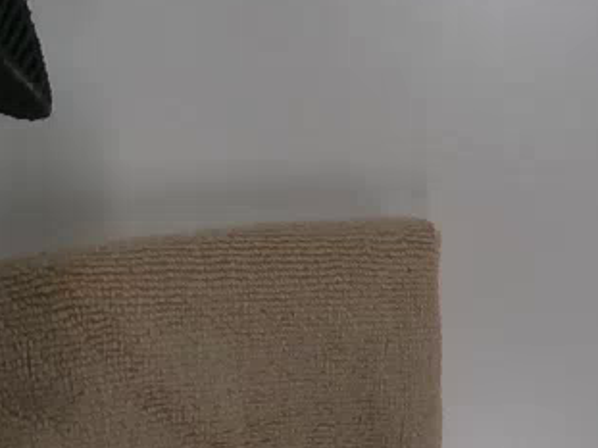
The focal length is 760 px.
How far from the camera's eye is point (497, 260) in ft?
0.969

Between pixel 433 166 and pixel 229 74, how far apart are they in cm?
8.2

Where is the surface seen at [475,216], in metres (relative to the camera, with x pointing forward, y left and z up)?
(0.291, -0.069, 0.003)

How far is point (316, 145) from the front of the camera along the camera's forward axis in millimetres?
285

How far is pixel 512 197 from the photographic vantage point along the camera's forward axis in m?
0.296

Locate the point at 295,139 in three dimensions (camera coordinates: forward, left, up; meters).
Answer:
(0.281, 0.001, 0.030)

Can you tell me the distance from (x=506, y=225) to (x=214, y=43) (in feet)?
0.427

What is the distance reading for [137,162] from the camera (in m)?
0.269

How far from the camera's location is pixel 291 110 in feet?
0.916

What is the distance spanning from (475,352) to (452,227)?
2.03 inches

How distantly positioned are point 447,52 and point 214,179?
0.098 metres

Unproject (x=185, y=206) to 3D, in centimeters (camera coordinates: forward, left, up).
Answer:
(27.8, 4.0, 0.6)

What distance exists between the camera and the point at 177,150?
0.891 ft

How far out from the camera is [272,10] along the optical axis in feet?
0.887

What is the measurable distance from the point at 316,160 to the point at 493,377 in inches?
4.42

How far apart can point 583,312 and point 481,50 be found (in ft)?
0.387

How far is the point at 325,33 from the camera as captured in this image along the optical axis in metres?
0.279

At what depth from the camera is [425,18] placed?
0.283 meters
